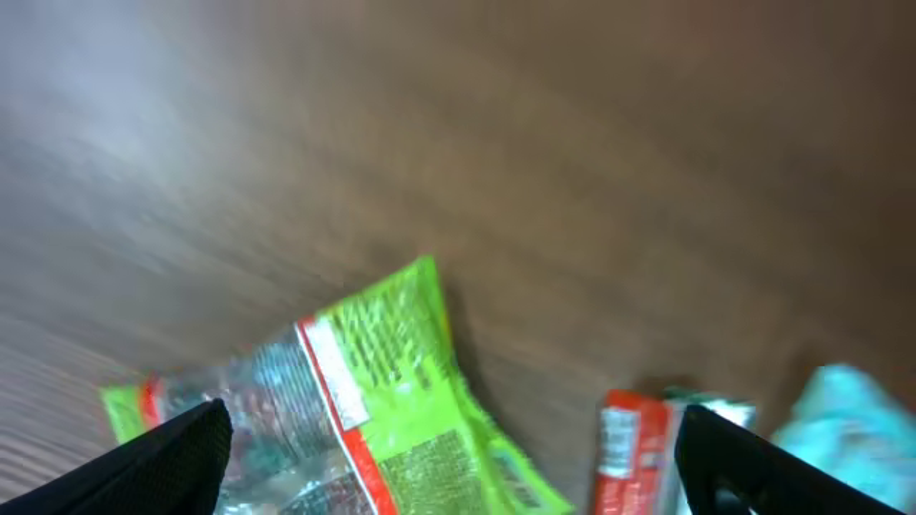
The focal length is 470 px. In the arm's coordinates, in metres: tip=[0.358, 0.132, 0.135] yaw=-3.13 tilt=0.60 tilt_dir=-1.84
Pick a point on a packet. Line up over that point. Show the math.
Packet: pixel (367, 437)
Spot straight below the gripper: (404, 369)
Offset right in the picture ≈ -0.015 m
Offset up in the picture ≈ -0.030 m
Picture right, in the arm's axes = (cos(yaw), sin(yaw)) = (cos(-3.13), sin(-3.13)) = (-1.000, -0.012)
Picture up, in the arm's axes = (-sin(yaw), cos(yaw)) = (0.012, -1.000)
Move = offset right * picture right + offset up * picture up = -0.015 * (-1.000, -0.012) + (-0.030) * (0.012, -1.000) = (0.015, 0.030) m
Target = tip + move = (0.358, 0.132) + (0.015, 0.030) = (0.373, 0.162) m
Distance to move = sqrt(0.015^2 + 0.030^2) = 0.034 m
Lined up to begin with (within 0.02 m)? 0.034 >= 0.02, so no
